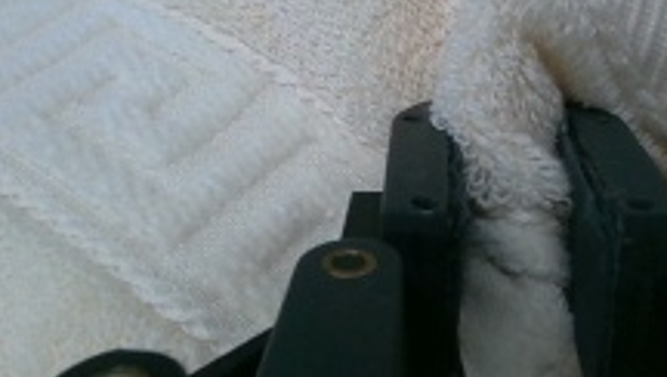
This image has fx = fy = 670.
If I'm looking through this camera, how far away is the point at <569, 322>? Roughly is fine.
Looks like 8 cm.

Is the point at <495, 245> out past 5.5 cm from the camera?
yes

Would the point at <211, 217> be farther from the viewpoint than the point at <631, 285>?
yes

